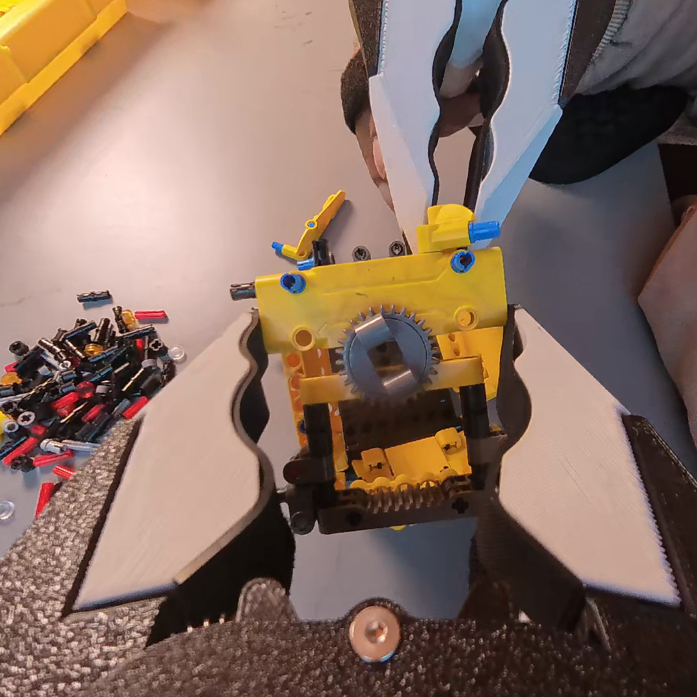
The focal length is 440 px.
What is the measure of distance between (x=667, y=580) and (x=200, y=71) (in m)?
0.422

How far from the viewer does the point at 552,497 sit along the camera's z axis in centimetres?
7.0

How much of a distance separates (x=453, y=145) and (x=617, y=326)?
6.99 inches

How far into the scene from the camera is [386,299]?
0.420ft

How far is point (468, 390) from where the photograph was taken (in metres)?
0.130

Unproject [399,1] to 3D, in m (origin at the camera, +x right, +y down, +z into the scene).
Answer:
(0.019, -0.116, 0.148)

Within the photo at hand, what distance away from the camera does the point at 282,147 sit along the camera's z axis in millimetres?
325

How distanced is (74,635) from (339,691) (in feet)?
0.116

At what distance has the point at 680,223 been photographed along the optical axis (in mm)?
280

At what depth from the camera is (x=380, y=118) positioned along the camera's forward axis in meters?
0.149

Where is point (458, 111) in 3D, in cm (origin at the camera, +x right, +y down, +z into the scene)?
(5.6, -11.5, 21.0)

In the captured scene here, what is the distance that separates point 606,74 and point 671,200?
0.371ft

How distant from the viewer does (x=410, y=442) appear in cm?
14.2

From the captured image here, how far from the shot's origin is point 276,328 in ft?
0.434

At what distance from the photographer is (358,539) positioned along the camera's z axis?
8.32 inches

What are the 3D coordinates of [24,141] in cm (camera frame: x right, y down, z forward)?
(-21.7, -14.1, 32.7)
